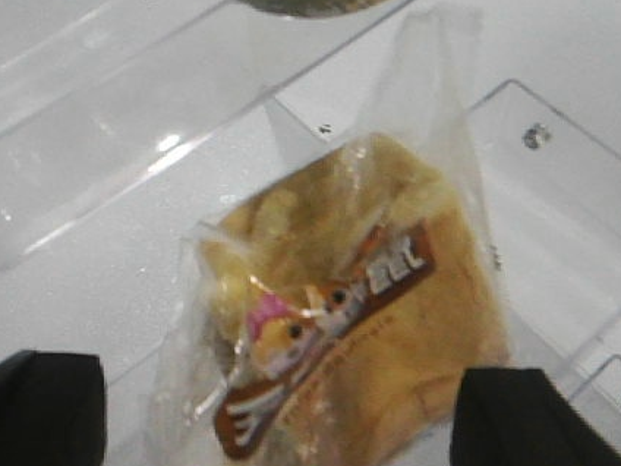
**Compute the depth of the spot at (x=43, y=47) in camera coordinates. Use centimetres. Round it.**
That's 45 centimetres.

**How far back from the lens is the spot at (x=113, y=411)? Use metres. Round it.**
About 0.32 metres.

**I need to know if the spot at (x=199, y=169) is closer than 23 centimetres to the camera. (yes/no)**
No

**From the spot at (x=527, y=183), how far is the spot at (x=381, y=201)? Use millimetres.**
I'd say 240 millimetres.

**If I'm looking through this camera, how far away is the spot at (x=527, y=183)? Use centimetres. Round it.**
Somewhere near 38 centimetres.

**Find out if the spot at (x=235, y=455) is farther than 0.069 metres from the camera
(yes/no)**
Yes

